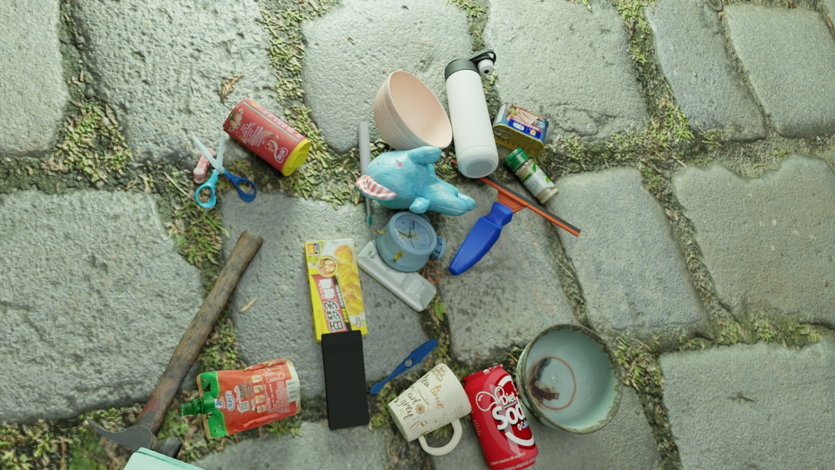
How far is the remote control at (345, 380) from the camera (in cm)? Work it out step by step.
Edge pixels: (341, 332), (349, 427)
True size across the view: about 13.6 cm
Size in pixels = sqrt((349 - 341)^2 + (427 - 332)^2) = 95 px
Focal length: about 600 px
Distance = focal length * true size / size in pixels = 600 * 13.6 / 95 = 85.9 cm
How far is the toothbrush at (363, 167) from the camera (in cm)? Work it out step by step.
Edge pixels: (363, 121), (368, 225)
True size across the view: about 17.2 cm
Size in pixels = sqrt((368 - 363)^2 + (225 - 121)^2) = 104 px
Distance = focal length * true size / size in pixels = 600 * 17.2 / 104 = 99.2 cm
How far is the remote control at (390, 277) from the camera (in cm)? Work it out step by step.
Edge pixels: (361, 250), (429, 302)
True size across the view: about 13.4 cm
Size in pixels = sqrt((429 - 361)^2 + (302 - 250)^2) = 86 px
Distance = focal length * true size / size in pixels = 600 * 13.4 / 86 = 93.5 cm
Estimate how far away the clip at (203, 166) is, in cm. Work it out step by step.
Edge pixels: (209, 148), (196, 184)
True size across the view: about 5.8 cm
Size in pixels = sqrt((209 - 196)^2 + (184 - 148)^2) = 38 px
Distance = focal length * true size / size in pixels = 600 * 5.8 / 38 = 91.6 cm
